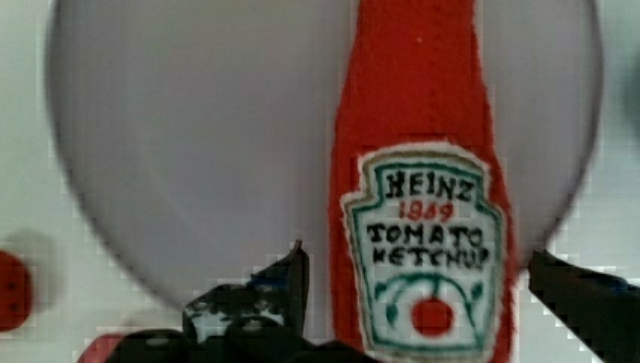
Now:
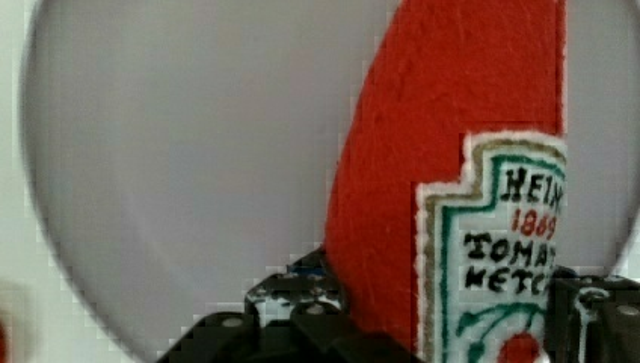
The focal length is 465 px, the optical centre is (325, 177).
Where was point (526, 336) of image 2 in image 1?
moved
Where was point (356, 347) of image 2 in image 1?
on the gripper
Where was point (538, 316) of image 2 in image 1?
moved
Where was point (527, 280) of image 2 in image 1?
moved
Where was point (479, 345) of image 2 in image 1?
moved
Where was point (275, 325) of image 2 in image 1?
on the gripper
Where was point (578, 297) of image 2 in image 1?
on the gripper
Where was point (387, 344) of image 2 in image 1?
on the gripper
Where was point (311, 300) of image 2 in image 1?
on the gripper
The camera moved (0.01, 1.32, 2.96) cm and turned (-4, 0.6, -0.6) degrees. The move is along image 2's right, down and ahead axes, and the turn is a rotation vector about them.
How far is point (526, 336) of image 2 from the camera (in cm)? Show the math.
Same point in image 1: it moved, so can't triangulate
Depth by eye ≈ 12.1 cm
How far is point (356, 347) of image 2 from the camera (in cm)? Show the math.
Same point in image 1: it moves with the camera, so can't triangulate
Depth by eye ≈ 8.5 cm
